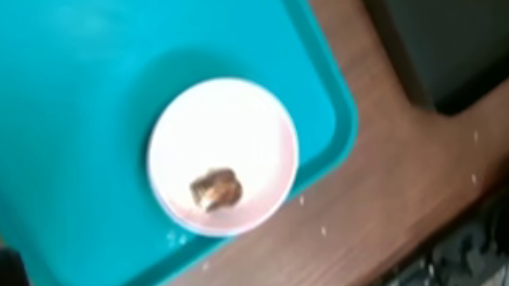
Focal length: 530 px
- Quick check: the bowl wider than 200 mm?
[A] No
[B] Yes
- A
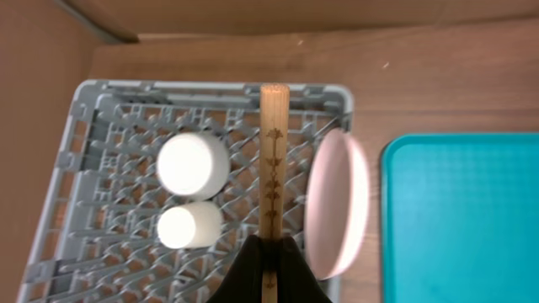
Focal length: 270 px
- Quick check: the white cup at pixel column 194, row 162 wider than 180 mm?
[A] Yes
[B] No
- B
